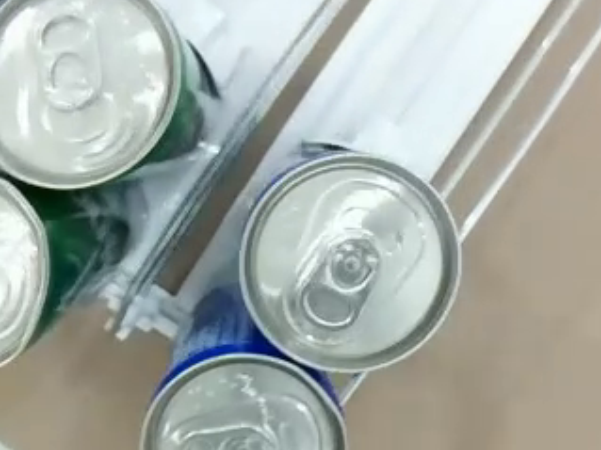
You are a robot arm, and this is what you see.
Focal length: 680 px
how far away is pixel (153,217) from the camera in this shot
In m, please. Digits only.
0.285

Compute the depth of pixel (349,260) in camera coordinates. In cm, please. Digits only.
15.5

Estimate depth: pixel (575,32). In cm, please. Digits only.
29.5

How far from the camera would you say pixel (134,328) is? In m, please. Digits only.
0.297

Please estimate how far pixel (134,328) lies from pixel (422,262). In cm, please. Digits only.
17.7

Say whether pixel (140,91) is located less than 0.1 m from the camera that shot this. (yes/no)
no

